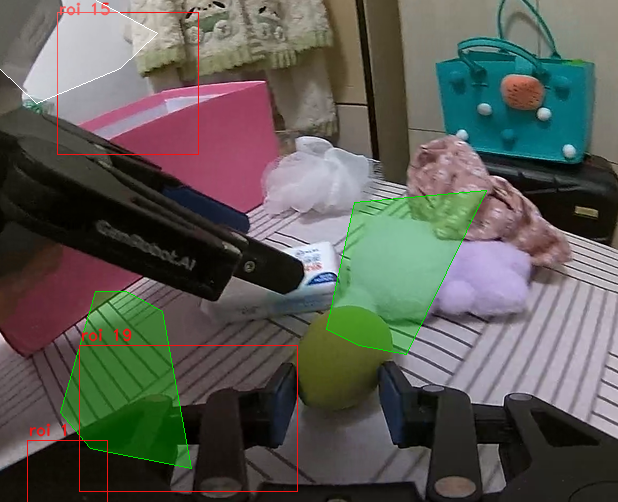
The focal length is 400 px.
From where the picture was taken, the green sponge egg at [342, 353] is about 13.9 cm away.
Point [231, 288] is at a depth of 22.2 cm.
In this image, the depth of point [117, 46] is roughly 124.1 cm.
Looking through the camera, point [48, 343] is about 23.6 cm away.
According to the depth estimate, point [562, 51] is 65.6 cm from the camera.
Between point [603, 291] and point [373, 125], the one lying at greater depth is point [373, 125].
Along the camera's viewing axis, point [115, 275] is 26.9 cm out.
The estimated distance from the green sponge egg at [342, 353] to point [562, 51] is 88.3 cm.
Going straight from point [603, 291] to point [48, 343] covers 37.2 cm.
